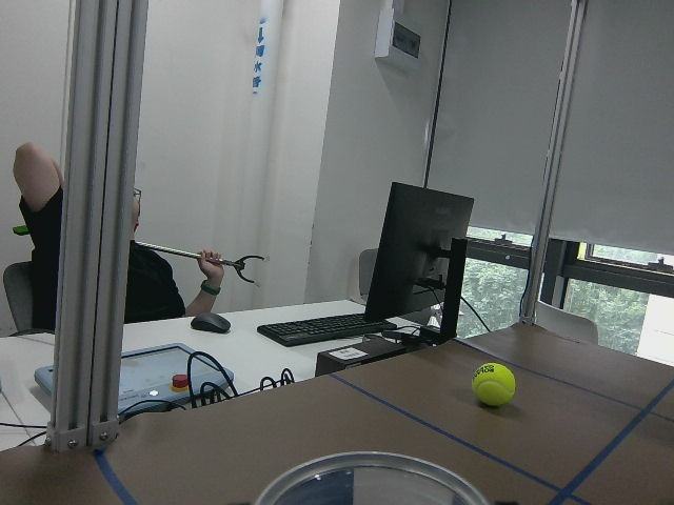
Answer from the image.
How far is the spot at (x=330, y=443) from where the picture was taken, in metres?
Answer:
around 0.615 metres
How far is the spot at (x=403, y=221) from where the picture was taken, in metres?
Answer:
around 1.108 metres
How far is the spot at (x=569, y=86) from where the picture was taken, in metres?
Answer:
around 1.317 metres
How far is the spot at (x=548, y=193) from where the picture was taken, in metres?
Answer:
around 1.343 metres
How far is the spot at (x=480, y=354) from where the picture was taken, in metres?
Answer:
around 1.065 metres
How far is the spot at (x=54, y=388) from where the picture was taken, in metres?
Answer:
around 0.515 metres
